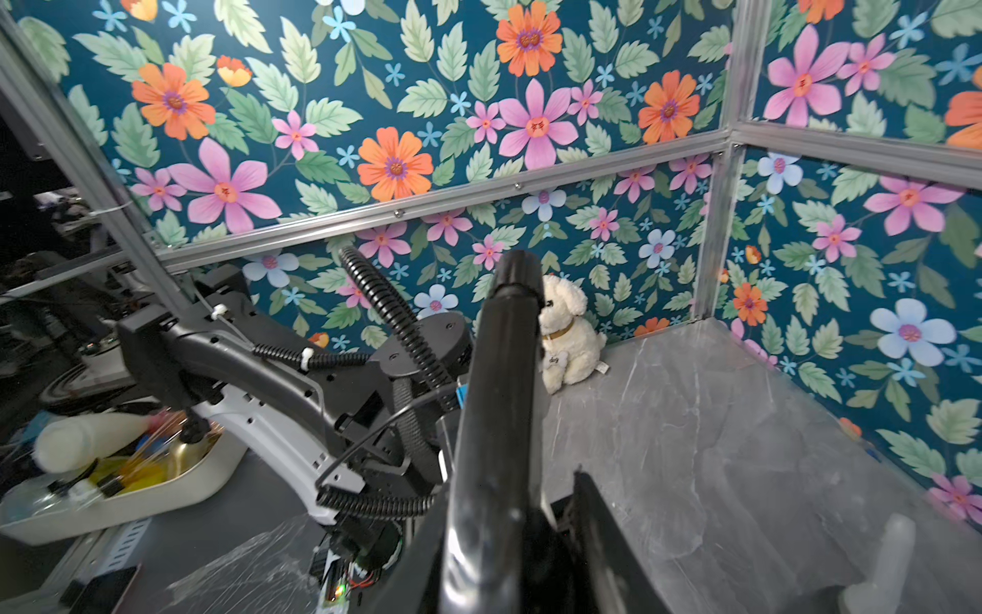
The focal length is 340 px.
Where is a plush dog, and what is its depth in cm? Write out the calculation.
Position in the image: (568, 335)
Edge pixels: (567, 279), (576, 383)
Size in the image = sqrt((576 - 567)^2 + (383 - 279)^2) = 104 px
Real size ≈ 20.5 cm
Depth = focal length * real size / size in the image = 340 * 20.5 / 104 = 67.0 cm
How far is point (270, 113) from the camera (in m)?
0.499
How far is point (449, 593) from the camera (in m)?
0.053
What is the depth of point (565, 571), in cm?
6.9
